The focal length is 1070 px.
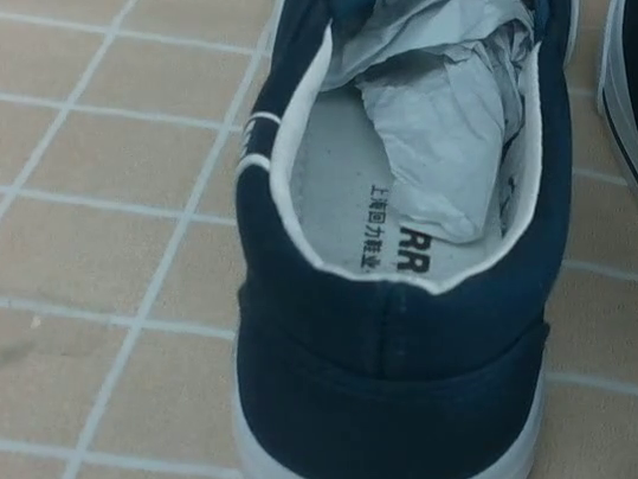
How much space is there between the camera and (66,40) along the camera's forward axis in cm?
36.4

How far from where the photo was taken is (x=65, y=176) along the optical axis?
1.041ft

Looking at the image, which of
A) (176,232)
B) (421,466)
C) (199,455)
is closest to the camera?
(421,466)

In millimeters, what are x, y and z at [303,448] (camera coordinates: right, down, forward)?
(-3, 40, 206)

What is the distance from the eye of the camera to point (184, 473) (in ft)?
0.808

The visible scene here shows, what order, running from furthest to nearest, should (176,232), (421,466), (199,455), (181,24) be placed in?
(181,24)
(176,232)
(199,455)
(421,466)

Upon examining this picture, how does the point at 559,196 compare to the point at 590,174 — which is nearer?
the point at 559,196

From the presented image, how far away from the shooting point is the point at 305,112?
9.33 inches

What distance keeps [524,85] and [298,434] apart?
102 mm

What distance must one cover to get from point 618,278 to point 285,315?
0.129 m

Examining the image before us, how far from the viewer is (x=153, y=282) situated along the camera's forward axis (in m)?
0.288

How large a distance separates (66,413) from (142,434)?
0.019 meters

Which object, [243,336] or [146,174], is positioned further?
[146,174]

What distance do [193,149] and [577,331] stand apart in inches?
5.00

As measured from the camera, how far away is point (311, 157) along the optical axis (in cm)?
28.3

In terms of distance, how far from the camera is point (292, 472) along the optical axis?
21.4 centimetres

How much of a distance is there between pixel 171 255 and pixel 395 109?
7.2 centimetres

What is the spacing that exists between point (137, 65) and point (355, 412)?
196 mm

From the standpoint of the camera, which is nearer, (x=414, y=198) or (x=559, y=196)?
(x=559, y=196)

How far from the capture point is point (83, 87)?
34.7 cm

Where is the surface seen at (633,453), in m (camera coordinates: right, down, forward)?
(0.074, 0.051, 0.245)

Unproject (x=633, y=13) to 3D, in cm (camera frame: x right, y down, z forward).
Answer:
(9.3, -6.7, 31.0)

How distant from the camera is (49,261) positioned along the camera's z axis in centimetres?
29.4
